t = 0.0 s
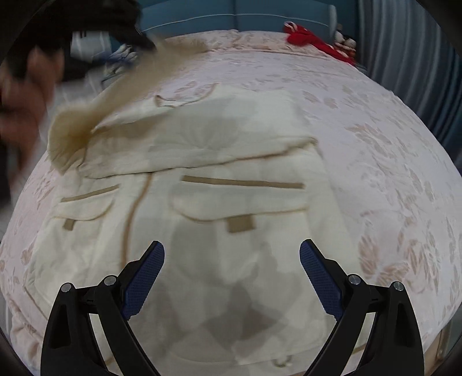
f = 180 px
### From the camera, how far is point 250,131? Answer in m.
0.279m from the camera.

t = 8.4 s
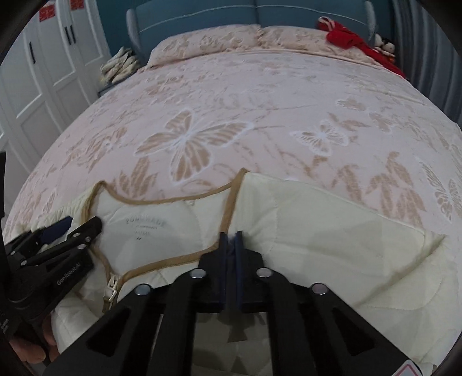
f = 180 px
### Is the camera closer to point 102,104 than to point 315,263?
no

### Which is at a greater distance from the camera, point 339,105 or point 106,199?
Point 339,105, I'd say.

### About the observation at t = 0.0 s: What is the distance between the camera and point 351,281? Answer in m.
Approximately 0.063m.

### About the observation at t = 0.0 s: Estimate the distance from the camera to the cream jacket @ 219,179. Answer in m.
Roughly 0.228m from the viewpoint.

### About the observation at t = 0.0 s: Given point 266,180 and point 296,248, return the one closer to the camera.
Point 296,248 is nearer the lens.

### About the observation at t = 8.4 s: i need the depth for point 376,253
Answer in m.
I'd say 0.096m.

